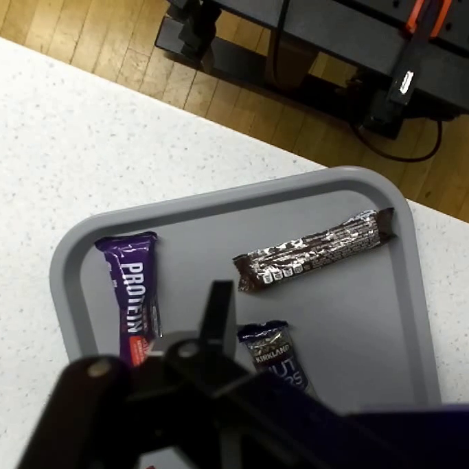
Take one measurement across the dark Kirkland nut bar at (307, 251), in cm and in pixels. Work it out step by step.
Physical span ≈ 13.2 cm
Edge pixels: (240, 276), (391, 222)
Apparent span = sqrt((391 - 240)^2 + (276 - 222)^2) = 160 px
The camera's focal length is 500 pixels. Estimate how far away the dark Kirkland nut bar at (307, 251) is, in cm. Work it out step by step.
Depth = focal length * physical span / apparent span = 500 * 13.2 / 160 = 41.2 cm
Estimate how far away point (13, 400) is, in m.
0.439
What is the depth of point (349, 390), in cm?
45.0
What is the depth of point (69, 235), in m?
0.406
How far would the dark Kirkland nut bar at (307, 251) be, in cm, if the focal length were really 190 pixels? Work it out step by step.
Depth = focal length * physical span / apparent span = 190 * 13.2 / 160 = 15.7 cm
